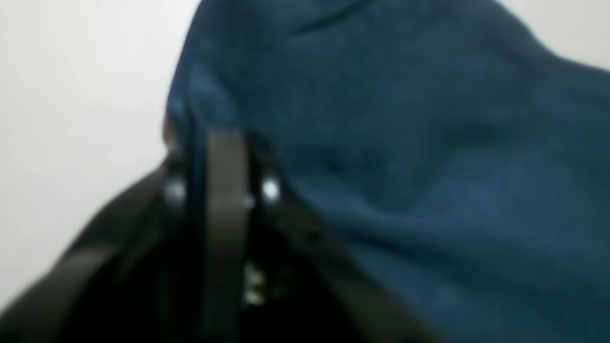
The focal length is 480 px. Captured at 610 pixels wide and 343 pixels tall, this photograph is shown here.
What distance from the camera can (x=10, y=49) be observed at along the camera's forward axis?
0.367 feet

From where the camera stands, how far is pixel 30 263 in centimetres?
10.7

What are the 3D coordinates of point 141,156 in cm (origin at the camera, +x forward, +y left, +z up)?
(11.6, 4.1, 0.4)

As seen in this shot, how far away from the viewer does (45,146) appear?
11.1cm

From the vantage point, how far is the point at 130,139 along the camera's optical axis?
11.6cm

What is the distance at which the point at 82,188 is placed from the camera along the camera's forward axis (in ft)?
0.367

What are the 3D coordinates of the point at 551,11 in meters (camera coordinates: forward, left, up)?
(0.146, -0.064, 0.042)

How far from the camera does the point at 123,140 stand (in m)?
0.116

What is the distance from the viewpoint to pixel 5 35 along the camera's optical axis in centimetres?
11.2

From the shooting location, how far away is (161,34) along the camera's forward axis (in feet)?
0.396

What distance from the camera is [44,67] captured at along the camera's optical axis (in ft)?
0.372

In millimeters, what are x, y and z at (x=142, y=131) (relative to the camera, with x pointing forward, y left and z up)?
(117, 41, 10)
